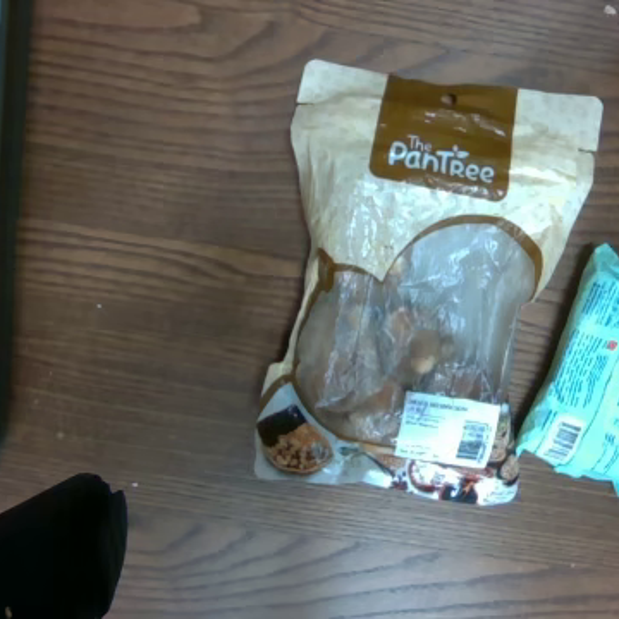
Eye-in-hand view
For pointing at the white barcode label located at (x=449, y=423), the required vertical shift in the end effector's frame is down.
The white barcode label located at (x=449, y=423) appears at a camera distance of 28.8 cm.
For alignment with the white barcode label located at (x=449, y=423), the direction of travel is right.
